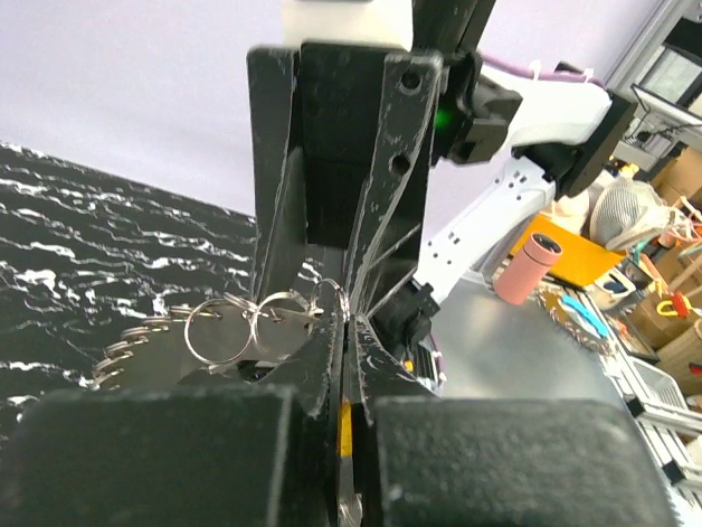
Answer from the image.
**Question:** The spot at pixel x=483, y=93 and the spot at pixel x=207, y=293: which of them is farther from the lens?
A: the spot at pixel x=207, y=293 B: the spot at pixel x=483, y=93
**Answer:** A

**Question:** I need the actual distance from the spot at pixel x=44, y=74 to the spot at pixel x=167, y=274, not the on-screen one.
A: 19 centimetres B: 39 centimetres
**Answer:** B

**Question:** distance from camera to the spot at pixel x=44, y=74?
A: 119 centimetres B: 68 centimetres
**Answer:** B

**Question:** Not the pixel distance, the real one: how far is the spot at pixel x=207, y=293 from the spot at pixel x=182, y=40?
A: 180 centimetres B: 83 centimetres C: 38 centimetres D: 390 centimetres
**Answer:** C

